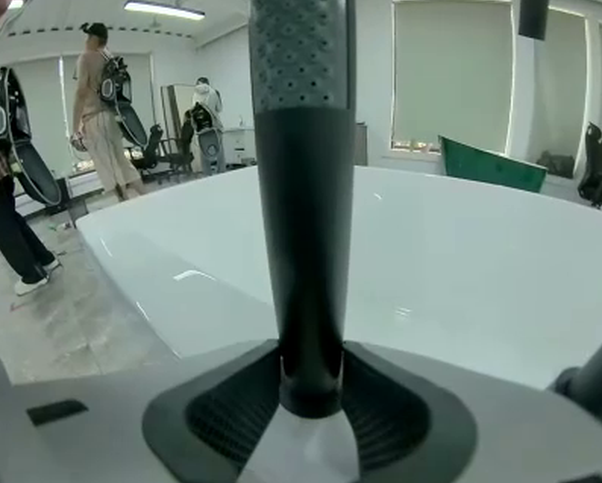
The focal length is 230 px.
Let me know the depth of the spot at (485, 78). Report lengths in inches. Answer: 82.1 inches.
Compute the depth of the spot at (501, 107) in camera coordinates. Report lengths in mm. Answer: 2140 millimeters.
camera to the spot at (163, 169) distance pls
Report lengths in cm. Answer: 432.8 centimeters.
